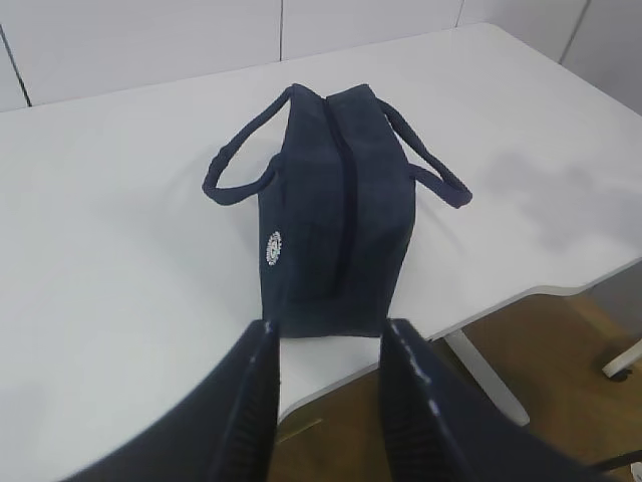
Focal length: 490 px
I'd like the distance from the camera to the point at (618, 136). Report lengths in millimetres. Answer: 801 mm
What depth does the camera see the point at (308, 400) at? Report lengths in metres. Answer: 0.47 m
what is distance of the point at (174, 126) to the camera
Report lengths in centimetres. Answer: 73 cm
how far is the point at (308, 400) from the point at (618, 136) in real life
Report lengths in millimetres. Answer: 667 mm
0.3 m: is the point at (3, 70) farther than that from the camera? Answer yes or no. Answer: yes
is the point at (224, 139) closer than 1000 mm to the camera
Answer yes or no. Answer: yes
